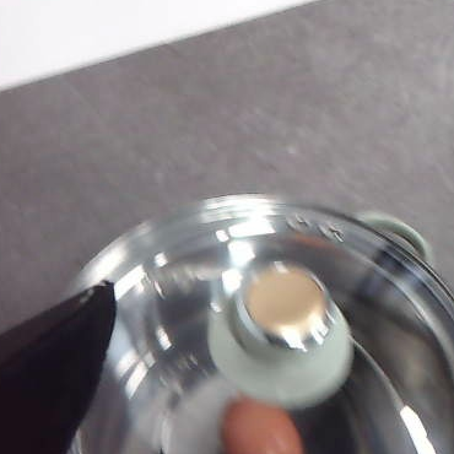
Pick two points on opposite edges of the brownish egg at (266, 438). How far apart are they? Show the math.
True size: about 4.5 cm
Endpoints: (222, 438), (300, 438)
Size in the image = 300 - 222 = 78 px
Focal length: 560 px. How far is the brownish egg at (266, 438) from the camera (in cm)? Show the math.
Distance = focal length * true size / size in the image = 560 * 4.5 / 78 = 32.3 cm
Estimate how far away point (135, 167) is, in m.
0.595
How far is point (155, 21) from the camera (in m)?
0.769
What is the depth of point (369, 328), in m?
0.384
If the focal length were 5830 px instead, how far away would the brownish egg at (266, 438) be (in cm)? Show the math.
Distance = focal length * true size / size in the image = 5830 * 4.5 / 78 = 336.3 cm
